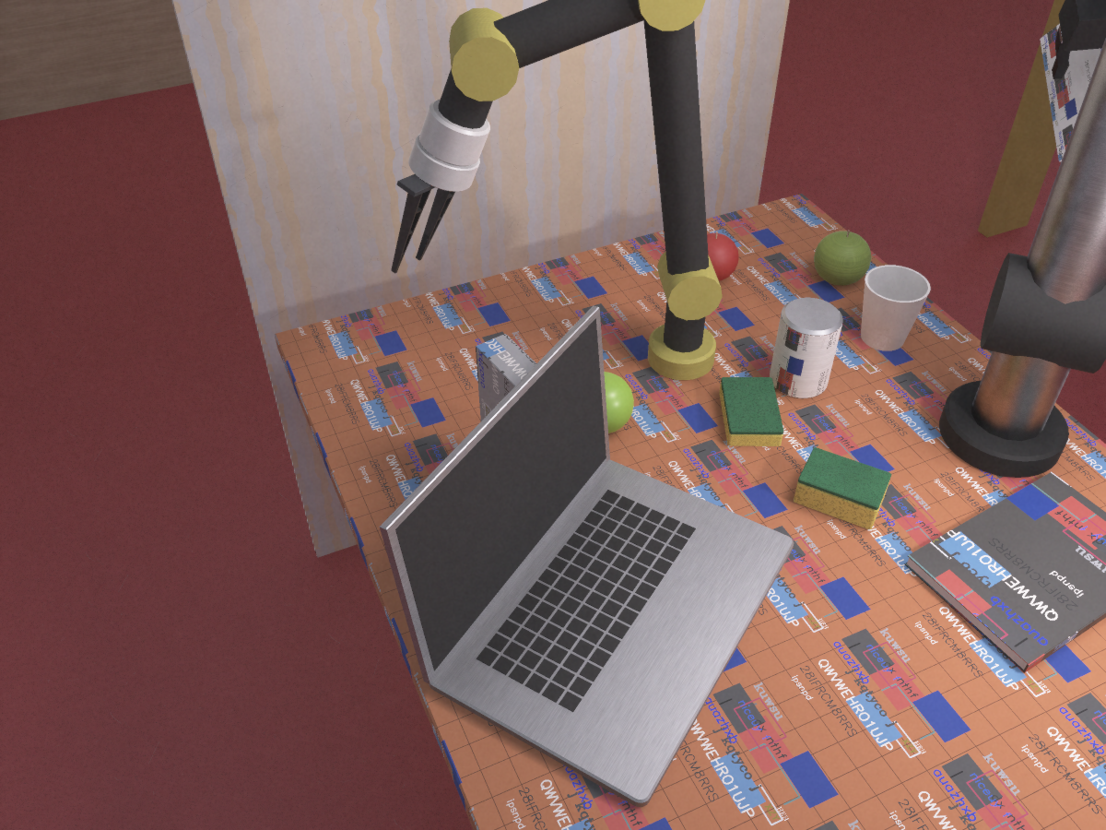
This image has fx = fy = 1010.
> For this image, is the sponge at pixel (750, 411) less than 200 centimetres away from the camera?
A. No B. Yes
B.
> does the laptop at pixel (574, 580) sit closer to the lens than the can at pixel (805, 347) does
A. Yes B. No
A.
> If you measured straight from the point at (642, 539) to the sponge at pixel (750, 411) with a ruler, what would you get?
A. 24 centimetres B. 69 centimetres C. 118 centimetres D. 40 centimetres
A.
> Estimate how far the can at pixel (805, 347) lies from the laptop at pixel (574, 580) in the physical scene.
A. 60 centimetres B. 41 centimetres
B.
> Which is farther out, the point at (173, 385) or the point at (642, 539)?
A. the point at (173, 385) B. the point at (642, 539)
A.
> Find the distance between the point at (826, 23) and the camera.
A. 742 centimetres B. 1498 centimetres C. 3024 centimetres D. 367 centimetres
D.
